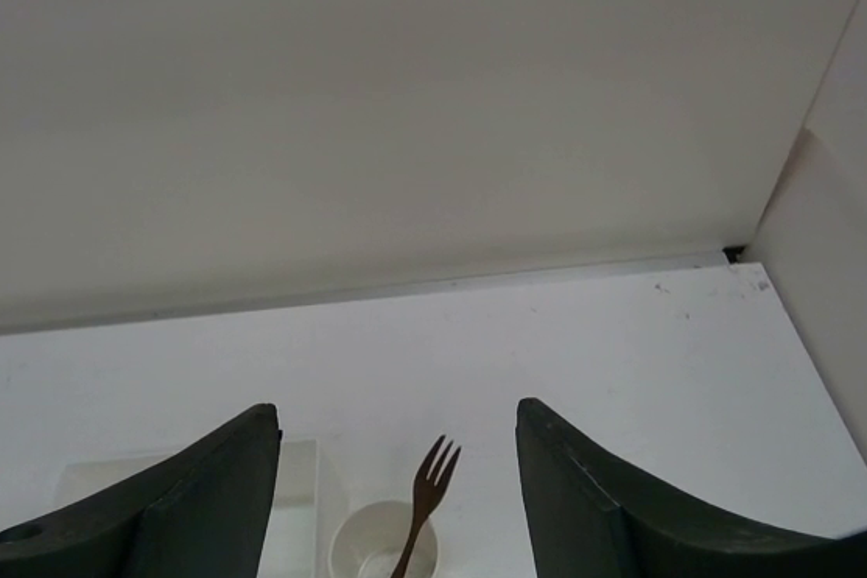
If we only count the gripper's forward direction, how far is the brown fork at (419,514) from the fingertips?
~94 mm

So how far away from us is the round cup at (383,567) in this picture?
~482 mm

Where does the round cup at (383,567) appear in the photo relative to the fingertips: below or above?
below

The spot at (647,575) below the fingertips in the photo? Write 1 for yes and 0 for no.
1

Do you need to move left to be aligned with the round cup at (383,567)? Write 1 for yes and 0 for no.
1

